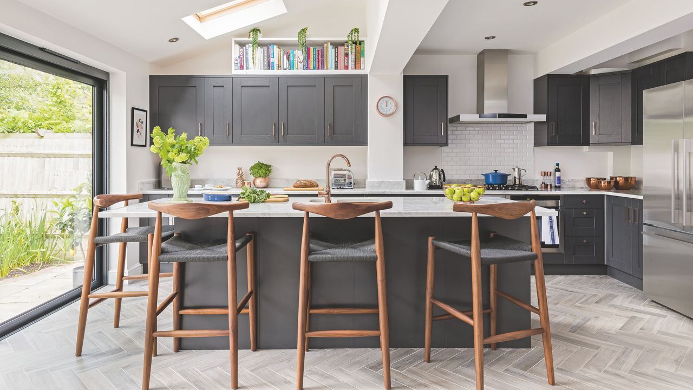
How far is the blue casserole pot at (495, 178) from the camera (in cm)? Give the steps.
Endpoints: (482, 174), (509, 174)
Actual size ≈ 34.1 cm
Size in the image = 509 − 482 = 27 px
Focal length ≈ 420 px
Distance = focal length × actual size / size in the image = 420 × 34.1 / 27 = 530.4 cm
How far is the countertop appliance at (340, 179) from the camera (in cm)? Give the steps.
Endpoints: (329, 178), (353, 178)
Actual size ≈ 29.5 cm
Size in the image = 353 − 329 = 24 px
Distance = focal length × actual size / size in the image = 420 × 29.5 / 24 = 516.2 cm
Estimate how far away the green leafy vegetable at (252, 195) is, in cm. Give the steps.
Endpoints: (239, 193), (269, 197)
Actual size ≈ 22.1 cm
Size in the image = √((269 − 239)² + (197 − 193)²) = 30 px
Distance = focal length × actual size / size in the image = 420 × 22.1 / 30 = 309.4 cm
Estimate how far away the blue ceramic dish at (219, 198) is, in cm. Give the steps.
Endpoints: (202, 196), (232, 198)
Actual size ≈ 20.7 cm
Size in the image = √((232 − 202)² + (198 − 196)²) = 30 px
Distance = focal length × actual size / size in the image = 420 × 20.7 / 30 = 289.8 cm
